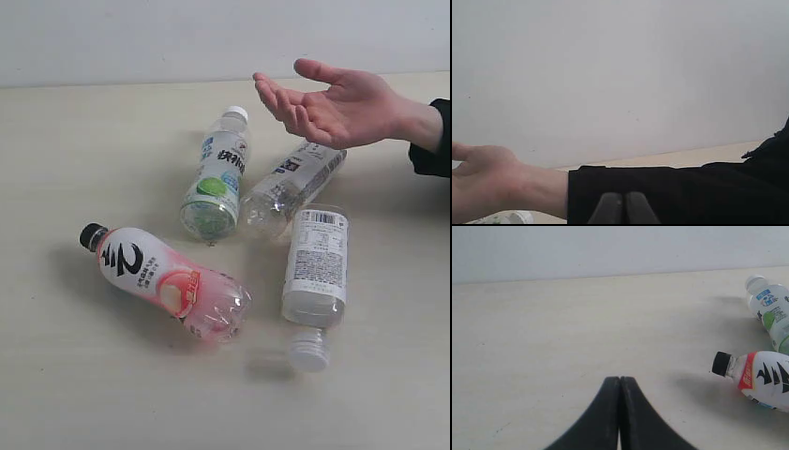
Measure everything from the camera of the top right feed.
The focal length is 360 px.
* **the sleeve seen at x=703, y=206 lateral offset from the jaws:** 8.1 cm right
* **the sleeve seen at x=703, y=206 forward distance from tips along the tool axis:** 19.5 cm
